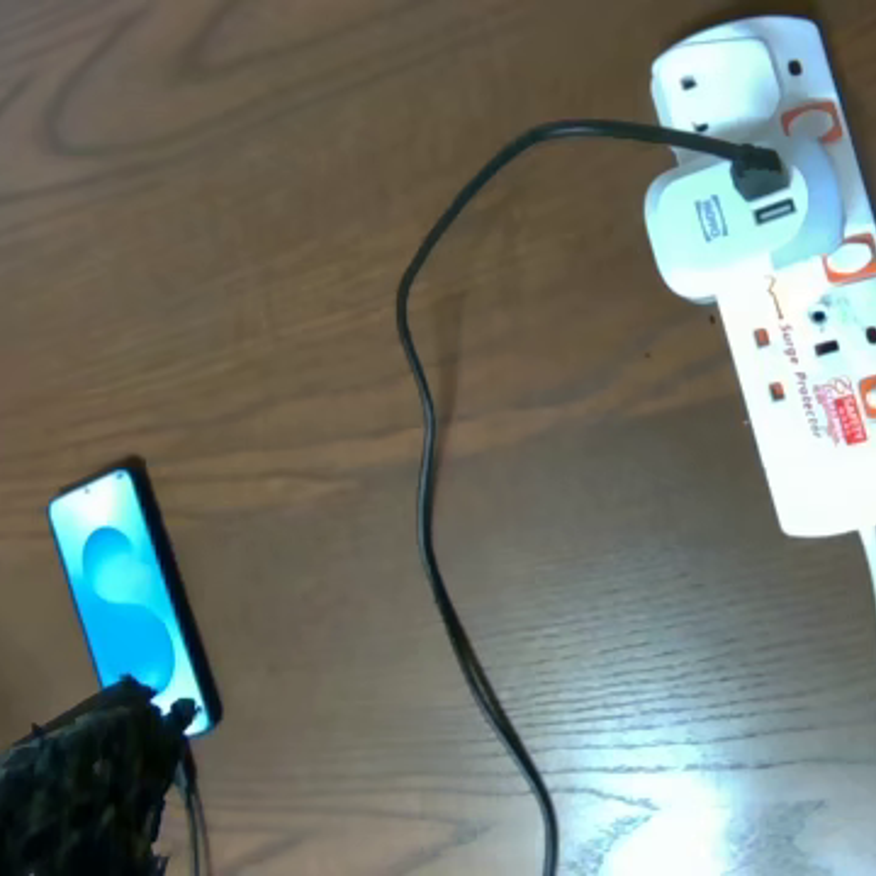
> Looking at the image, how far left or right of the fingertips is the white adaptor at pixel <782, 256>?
90 millimeters right
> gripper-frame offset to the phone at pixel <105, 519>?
247 millimeters left, 162 millimeters down, 320 millimeters forward
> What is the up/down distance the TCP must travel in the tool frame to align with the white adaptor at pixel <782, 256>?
11 millimeters up
